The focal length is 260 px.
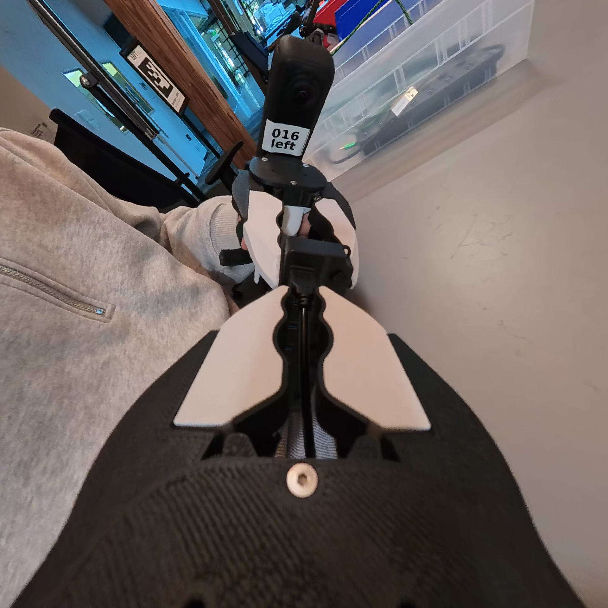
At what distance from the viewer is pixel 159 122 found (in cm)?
460.6

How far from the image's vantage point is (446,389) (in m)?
0.075

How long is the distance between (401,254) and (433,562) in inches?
9.20

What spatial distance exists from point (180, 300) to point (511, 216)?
331 millimetres

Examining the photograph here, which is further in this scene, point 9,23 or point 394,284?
point 9,23

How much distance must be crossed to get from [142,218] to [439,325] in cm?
37.4

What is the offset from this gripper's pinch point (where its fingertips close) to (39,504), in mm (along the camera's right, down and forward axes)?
(-154, 123, 3)

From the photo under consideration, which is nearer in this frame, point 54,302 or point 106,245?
point 54,302

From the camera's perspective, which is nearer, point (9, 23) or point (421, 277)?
point (421, 277)

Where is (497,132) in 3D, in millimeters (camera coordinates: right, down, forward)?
(198, -176, 262)

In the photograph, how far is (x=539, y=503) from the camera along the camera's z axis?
0.387ft

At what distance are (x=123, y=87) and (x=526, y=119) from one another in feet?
20.142

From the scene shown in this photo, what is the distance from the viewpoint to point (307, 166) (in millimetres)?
250

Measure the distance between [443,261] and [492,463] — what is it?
0.618ft

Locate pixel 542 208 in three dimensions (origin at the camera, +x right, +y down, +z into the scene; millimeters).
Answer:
(181, -73, 194)

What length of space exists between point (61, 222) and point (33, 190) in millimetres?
31

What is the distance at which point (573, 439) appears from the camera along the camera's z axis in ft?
0.405

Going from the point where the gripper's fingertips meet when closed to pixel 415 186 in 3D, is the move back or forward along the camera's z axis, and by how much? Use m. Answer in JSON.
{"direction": "forward", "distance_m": 0.141}

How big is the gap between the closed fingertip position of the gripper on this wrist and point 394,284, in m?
0.119

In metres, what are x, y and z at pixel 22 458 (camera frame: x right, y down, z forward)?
(-0.169, 0.093, 0.154)

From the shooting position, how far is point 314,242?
0.541 ft

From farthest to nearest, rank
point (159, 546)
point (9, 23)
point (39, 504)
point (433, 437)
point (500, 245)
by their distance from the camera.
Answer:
point (9, 23) > point (500, 245) > point (39, 504) > point (433, 437) > point (159, 546)

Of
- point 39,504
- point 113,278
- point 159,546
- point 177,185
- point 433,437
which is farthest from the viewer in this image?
point 177,185

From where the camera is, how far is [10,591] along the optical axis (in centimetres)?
13.1

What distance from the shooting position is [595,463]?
4.56 inches

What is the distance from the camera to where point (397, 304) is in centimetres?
21.7

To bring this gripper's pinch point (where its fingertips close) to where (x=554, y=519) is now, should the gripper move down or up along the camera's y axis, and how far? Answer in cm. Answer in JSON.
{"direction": "down", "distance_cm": 10.3}
